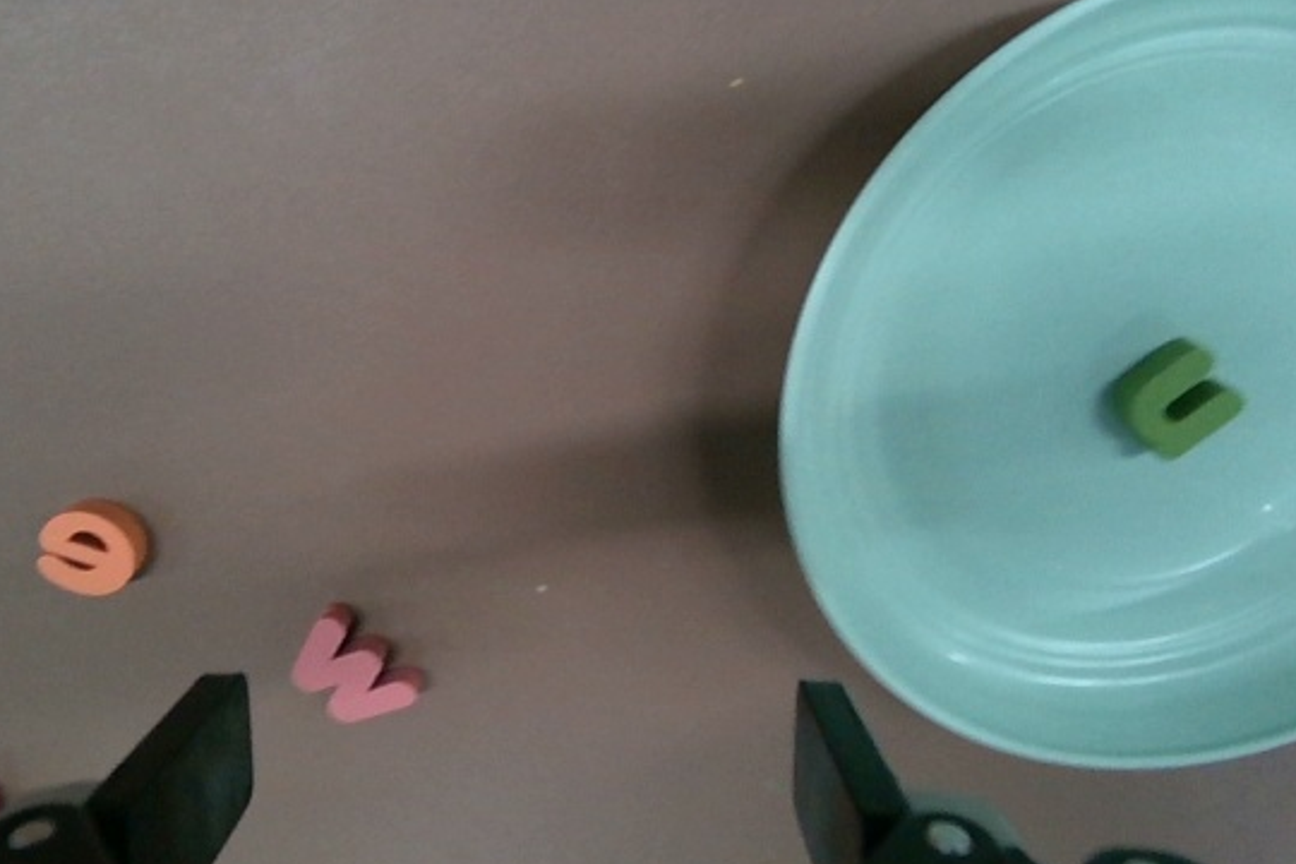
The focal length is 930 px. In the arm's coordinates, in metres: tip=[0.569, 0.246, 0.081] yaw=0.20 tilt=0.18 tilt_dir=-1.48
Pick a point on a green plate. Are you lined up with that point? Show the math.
Green plate: pixel (968, 507)
Spot straight below the gripper: (553, 493)
Offset right in the picture: about 0.107 m
Offset up in the picture: about -0.001 m
Picture right, in the arm's axes = (cos(yaw), sin(yaw)) = (cos(0.20), sin(0.20)) = (0.980, 0.199)
Picture up, in the arm's axes = (-sin(yaw), cos(yaw)) = (-0.199, 0.980)
Move = offset right * picture right + offset up * picture up = 0.107 * (0.980, 0.199) + (-0.001) * (-0.199, 0.980) = (0.105, 0.020) m
Target = tip + move = (0.569, 0.246) + (0.105, 0.020) = (0.674, 0.266) m
Distance to move = sqrt(0.105^2 + 0.020^2) = 0.107 m
Lined up (within 0.02 m)? 0.107 >= 0.02, so no
